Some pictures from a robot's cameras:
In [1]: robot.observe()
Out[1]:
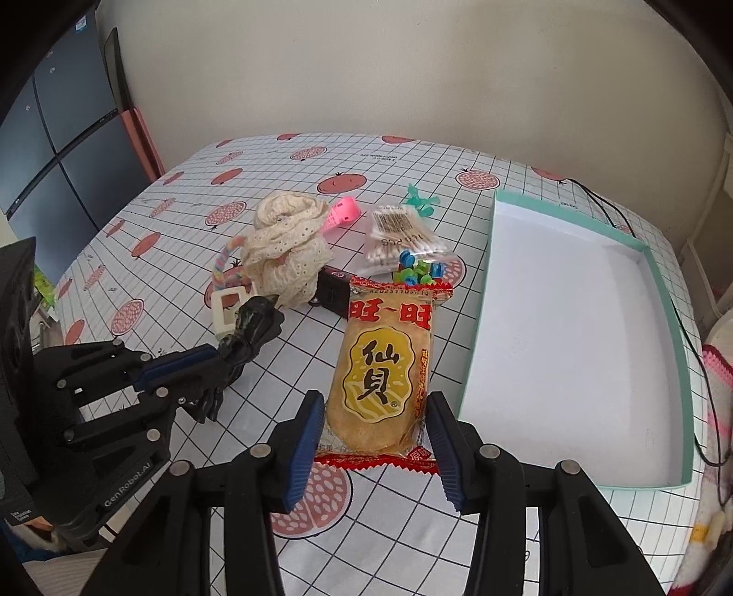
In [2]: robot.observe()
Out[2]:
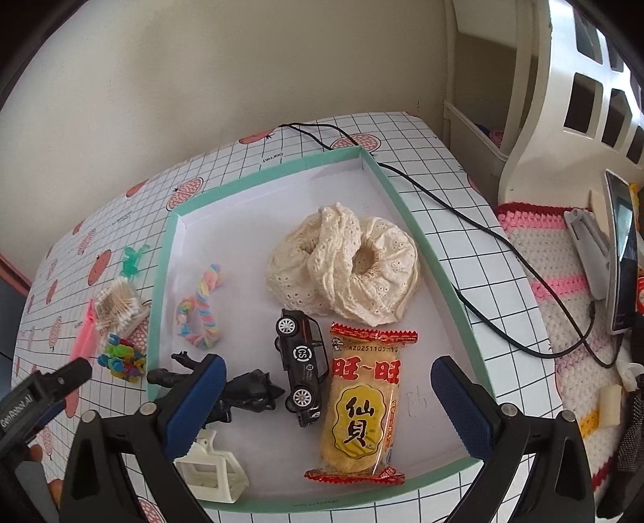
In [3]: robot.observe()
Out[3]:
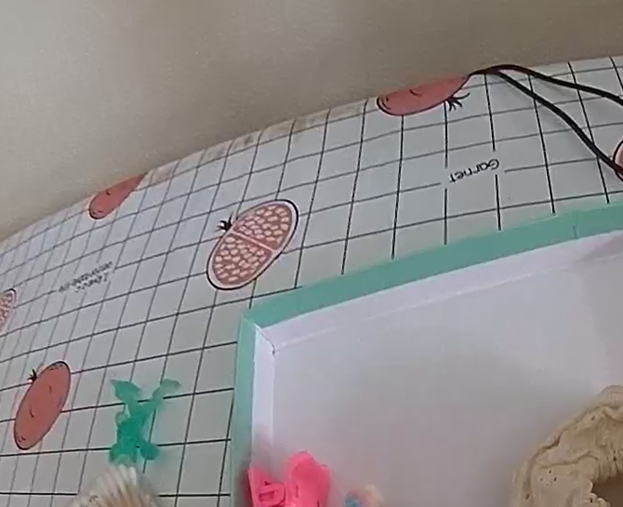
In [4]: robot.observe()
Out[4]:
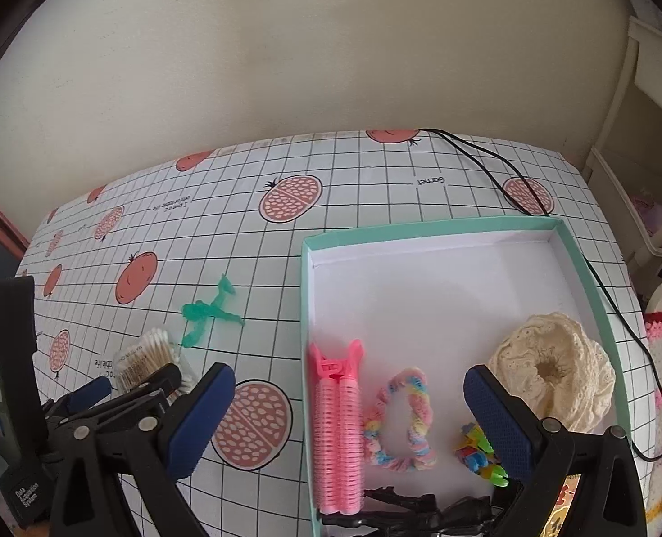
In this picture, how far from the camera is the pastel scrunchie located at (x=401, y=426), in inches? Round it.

6

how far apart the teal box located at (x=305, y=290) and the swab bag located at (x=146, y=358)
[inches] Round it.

6

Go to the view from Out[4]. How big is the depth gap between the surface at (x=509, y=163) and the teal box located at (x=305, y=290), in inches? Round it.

2

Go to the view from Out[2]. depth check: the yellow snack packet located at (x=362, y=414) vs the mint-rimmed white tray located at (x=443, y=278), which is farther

mint-rimmed white tray

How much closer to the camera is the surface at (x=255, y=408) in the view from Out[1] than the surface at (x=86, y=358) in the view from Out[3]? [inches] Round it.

8

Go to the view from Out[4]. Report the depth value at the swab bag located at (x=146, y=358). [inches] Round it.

7

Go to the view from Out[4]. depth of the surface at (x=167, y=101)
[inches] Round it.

13

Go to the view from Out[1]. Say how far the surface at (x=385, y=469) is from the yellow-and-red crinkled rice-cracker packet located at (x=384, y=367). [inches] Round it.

4

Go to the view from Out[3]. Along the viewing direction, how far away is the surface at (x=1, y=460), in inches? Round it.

15

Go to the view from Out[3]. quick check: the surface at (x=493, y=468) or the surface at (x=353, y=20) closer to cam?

surface at (x=493, y=468)

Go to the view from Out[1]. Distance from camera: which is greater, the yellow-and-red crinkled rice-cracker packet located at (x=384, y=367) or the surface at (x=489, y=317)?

surface at (x=489, y=317)

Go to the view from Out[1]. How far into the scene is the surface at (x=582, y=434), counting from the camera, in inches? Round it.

6

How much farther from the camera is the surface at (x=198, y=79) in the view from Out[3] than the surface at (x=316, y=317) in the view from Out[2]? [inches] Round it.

13

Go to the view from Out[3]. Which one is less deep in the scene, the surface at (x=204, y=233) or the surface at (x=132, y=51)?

surface at (x=204, y=233)

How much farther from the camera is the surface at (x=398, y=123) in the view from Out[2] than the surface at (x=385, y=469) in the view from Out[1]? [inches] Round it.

6

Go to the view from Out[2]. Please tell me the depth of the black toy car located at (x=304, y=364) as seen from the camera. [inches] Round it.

5

